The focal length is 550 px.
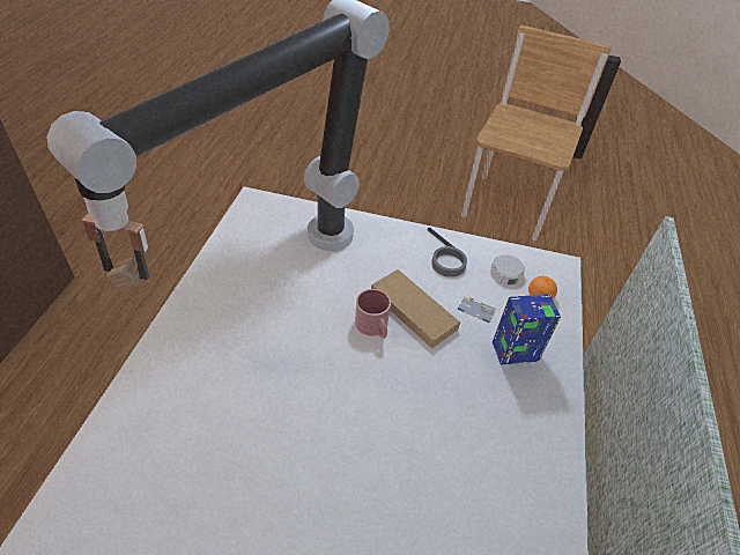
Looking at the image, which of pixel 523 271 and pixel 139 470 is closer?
pixel 139 470

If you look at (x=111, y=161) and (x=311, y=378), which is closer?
(x=111, y=161)

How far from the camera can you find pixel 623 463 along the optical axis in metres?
1.31

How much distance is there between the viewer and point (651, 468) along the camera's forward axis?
116.5 centimetres

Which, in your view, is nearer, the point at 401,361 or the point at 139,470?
the point at 139,470

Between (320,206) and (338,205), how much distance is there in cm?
6.0

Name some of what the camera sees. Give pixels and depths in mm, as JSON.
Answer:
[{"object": "box", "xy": [525, 328], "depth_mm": 1182}, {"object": "mug", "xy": [372, 305], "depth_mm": 1347}, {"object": "block", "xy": [125, 274], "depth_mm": 1056}, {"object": "card", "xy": [476, 309], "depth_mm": 1386}]

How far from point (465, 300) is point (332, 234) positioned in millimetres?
393

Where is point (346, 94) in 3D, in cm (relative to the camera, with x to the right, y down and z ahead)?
(-5.2, -40.4, 122.0)

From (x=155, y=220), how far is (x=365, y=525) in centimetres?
215.2

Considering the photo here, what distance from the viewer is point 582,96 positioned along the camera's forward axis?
103.75 inches

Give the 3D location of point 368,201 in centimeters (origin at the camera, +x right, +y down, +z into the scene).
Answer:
(-0.9, -40.3, 294.2)

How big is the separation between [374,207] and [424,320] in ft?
5.49

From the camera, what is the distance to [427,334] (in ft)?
4.21

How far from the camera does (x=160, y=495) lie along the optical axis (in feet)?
3.36

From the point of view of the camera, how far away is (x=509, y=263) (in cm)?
145.9

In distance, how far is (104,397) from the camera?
1.15m

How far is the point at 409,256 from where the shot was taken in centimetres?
150.3
